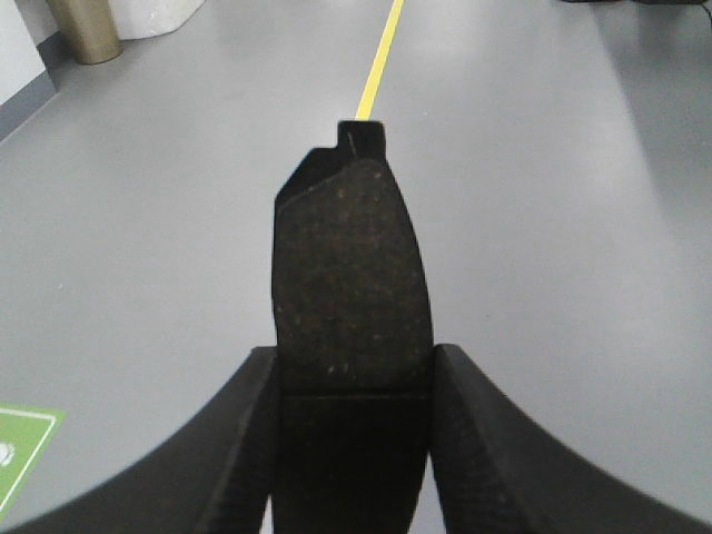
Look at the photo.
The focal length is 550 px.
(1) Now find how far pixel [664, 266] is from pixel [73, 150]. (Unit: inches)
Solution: 80.6 in
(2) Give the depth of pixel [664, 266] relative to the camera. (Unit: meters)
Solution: 1.448 m
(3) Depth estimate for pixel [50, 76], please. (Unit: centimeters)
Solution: 261.4 cm
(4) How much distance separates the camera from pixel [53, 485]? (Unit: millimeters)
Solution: 1147 mm
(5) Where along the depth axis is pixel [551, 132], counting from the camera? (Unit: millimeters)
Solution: 1938 mm
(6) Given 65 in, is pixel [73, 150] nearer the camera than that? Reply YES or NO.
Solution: NO
